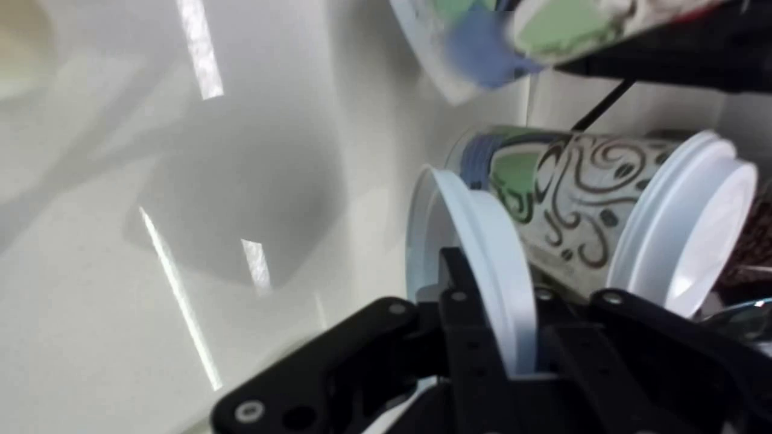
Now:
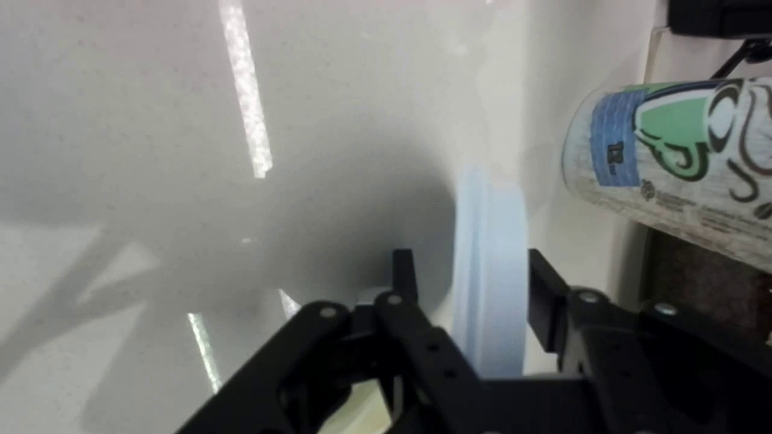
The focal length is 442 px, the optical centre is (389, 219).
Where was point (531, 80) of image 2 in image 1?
[401, 129]
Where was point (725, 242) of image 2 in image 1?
[549, 273]
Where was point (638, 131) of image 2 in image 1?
[491, 175]
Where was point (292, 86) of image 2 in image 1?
[159, 168]
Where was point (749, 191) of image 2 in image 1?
[557, 238]
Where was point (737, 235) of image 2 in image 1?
[554, 269]
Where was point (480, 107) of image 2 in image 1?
[350, 158]
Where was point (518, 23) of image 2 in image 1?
[382, 85]
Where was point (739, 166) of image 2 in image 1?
[551, 217]
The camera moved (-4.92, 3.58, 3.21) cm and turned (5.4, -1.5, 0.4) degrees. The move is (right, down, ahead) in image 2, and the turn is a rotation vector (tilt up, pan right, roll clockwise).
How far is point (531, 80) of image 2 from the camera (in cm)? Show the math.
Same point in image 1: (401, 129)
Lens distortion: small
Corrected for the turn = (401, 129) rotated by (-5.4, 1.5, -0.4) degrees = (412, 172)
Shift in x = 412 − 531 = -119 px
Pixels from centre = 412 − 389 = 23 px
Depth = (focal length × move right − pixels from centre × move ahead) / shift = (442 × (-4.92) − 23 × 3.21) / (-119) = (-2174.64 − 73.83) / (-119) = -2248.47 / (-119) = 18.9 cm
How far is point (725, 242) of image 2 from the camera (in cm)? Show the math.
Same point in image 1: (549, 273)
Lens distortion: small
Corrected for the turn = (549, 273) rotated by (-5.4, 1.5, -0.4) degrees = (565, 315)
Shift in x = 565 − 725 = -160 px
Pixels from centre = 565 − 389 = 176 px
Depth = (focal length × move right − pixels from centre × move ahead) / shift = (442 × (-4.92) − 176 × 3.21) / (-160) = (-2174.64 − 564.96) / (-160) = -2739.6 / (-160) = 17.1 cm
